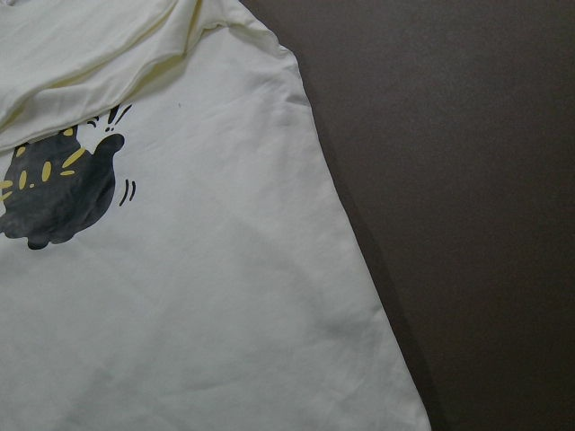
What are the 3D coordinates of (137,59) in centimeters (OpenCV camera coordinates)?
(-13.3, -13.6, 36.5)

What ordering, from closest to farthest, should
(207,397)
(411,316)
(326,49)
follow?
1. (411,316)
2. (207,397)
3. (326,49)

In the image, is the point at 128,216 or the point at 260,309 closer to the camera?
the point at 260,309

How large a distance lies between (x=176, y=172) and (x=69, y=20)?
9.99 inches

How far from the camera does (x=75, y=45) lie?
41.0cm

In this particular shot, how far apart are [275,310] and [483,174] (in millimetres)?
141

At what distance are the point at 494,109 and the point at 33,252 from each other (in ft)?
1.166

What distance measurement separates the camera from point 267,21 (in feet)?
1.064

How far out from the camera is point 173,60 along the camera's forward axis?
348 mm

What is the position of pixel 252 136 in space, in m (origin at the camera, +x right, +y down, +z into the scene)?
(-0.025, -0.055, 0.294)

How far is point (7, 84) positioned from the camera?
0.426 metres

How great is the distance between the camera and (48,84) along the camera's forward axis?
39.3 centimetres

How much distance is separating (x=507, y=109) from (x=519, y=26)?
2.18 inches

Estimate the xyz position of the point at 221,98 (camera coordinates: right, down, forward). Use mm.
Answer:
(-51, -88, 315)

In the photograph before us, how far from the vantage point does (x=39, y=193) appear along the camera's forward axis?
363 millimetres

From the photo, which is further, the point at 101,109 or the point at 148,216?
the point at 101,109

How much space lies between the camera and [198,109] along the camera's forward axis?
320 millimetres

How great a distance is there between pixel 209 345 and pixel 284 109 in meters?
0.165

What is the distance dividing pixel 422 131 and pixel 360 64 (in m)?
0.068

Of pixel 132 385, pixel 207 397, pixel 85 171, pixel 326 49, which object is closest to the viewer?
pixel 207 397

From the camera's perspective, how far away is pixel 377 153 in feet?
0.838

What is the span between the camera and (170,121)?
32.7 cm
